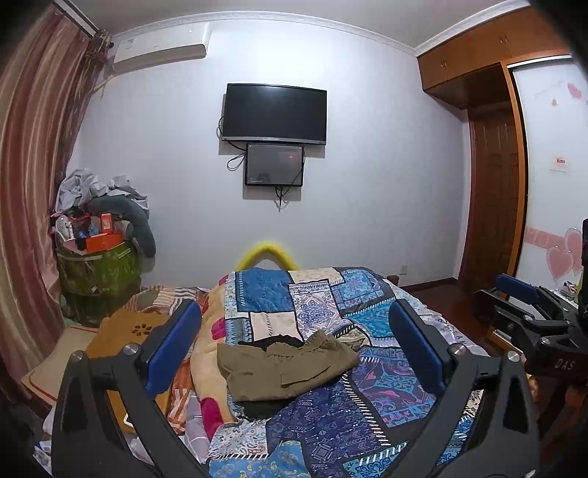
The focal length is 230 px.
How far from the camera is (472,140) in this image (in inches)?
67.72

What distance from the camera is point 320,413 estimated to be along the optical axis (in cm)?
32.0

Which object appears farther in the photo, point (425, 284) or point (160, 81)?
point (425, 284)

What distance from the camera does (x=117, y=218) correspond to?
3.840 feet

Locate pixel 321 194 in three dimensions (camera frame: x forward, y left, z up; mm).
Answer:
(1642, -191, 317)

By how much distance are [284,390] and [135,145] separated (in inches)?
70.04

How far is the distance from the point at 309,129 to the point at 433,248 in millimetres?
1668

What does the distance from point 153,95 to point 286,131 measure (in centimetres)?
111.0

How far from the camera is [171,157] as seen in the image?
1370 mm

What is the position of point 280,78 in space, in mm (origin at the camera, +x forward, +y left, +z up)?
(1394, 114, 1195)

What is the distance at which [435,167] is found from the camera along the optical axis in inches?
71.62

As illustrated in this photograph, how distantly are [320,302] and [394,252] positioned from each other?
1.315 m

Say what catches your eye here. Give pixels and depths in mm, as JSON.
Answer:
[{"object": "pants", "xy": [285, 368], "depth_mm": 473}, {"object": "patchwork quilt", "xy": [386, 390], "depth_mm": 352}]

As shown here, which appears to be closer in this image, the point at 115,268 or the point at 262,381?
the point at 262,381

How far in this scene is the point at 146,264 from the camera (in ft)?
4.847

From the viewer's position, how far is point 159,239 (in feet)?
4.810

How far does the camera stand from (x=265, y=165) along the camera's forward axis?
57.16 inches

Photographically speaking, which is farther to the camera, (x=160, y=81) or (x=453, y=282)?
(x=453, y=282)
